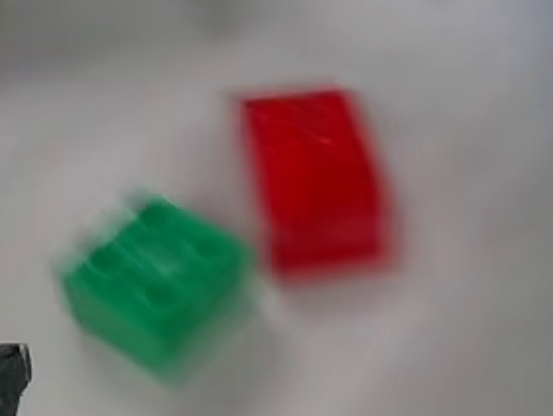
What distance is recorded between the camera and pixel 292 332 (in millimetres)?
190

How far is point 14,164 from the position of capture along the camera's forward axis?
22.9 centimetres

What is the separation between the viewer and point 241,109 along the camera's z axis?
0.697 feet

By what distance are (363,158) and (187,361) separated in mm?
68

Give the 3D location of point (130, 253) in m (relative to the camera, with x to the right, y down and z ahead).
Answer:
(-0.032, 0.010, 0.172)

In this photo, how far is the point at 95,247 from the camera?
0.173 meters

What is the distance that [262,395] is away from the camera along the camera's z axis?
0.582 ft

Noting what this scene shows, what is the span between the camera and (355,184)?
0.639 ft

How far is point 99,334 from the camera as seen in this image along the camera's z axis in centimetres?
18.3

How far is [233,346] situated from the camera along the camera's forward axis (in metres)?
0.187

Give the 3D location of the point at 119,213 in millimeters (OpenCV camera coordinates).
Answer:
(-44, 2, 217)

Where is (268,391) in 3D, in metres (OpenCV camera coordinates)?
(-0.002, 0.043, 0.178)

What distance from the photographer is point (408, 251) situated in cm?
20.8
